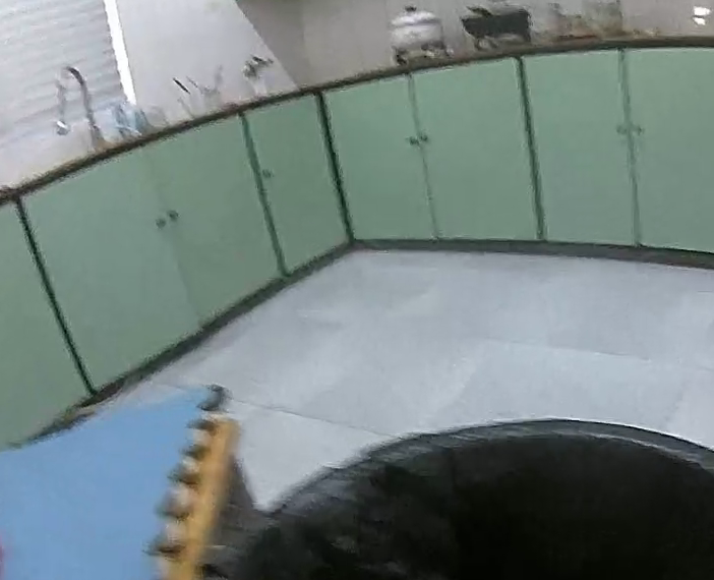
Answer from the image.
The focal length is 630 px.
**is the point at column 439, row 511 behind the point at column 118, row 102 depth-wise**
No.

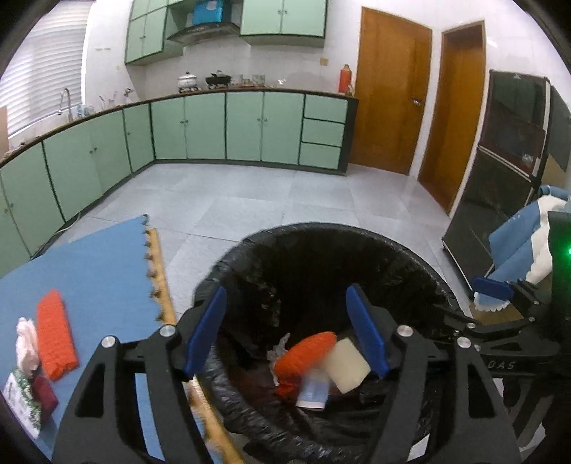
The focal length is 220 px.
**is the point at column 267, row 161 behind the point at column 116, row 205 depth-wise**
Yes.

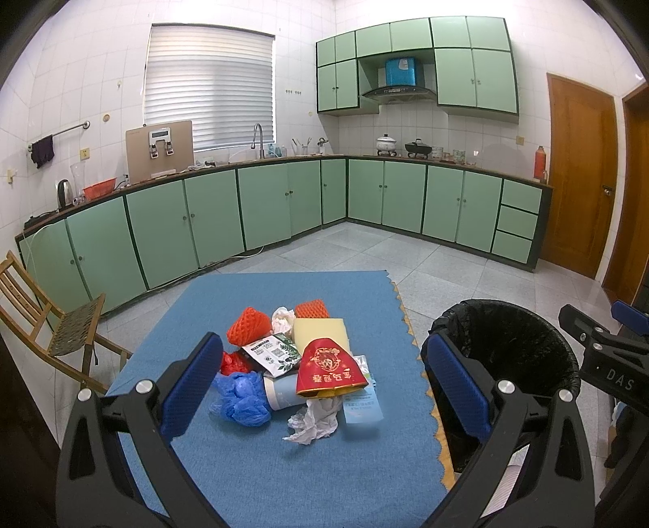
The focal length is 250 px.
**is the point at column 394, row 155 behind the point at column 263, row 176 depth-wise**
Yes.

